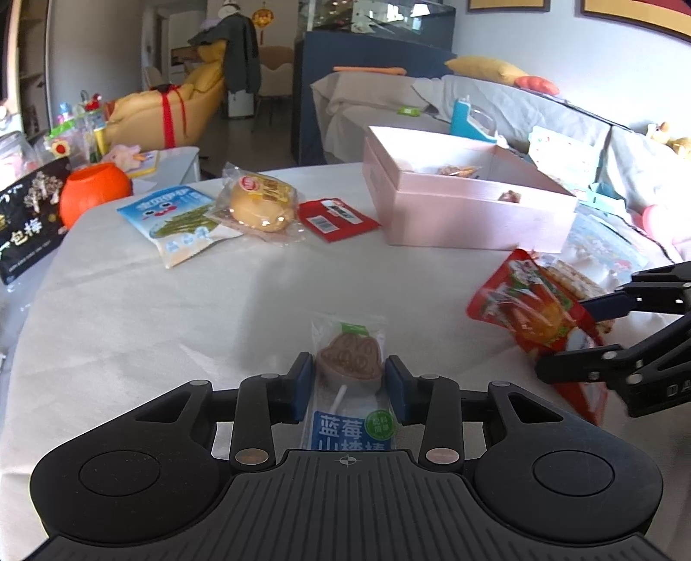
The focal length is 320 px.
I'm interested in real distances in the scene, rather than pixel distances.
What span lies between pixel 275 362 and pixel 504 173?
0.397m

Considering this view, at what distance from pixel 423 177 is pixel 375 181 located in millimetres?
100

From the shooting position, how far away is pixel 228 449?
0.410ft

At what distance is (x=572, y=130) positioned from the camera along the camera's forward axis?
2.892ft

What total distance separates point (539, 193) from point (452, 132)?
0.867m

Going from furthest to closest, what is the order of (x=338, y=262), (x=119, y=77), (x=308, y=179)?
(x=119, y=77) > (x=308, y=179) > (x=338, y=262)

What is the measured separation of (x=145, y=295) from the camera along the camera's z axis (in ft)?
0.665

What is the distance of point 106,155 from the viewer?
0.701 metres

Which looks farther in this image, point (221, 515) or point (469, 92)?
point (469, 92)

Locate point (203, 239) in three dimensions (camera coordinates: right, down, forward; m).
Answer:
(-0.118, -0.036, 0.245)

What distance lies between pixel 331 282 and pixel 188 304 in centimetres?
10.2

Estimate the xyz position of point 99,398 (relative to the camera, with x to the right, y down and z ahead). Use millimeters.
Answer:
(-138, 64, 132)

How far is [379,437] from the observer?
128 millimetres

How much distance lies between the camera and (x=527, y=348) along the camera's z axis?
0.170 meters

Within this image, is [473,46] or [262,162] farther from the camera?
[262,162]

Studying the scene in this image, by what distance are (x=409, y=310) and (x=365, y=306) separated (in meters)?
0.029

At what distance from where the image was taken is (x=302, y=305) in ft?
0.689

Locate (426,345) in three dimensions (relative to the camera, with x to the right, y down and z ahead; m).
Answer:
(0.048, 0.037, 0.189)

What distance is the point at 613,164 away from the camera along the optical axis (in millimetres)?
736

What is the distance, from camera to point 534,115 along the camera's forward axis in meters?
1.035

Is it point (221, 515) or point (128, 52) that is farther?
point (128, 52)

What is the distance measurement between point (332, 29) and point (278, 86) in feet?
3.977

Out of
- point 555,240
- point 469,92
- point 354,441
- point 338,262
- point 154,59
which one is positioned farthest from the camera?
point 154,59
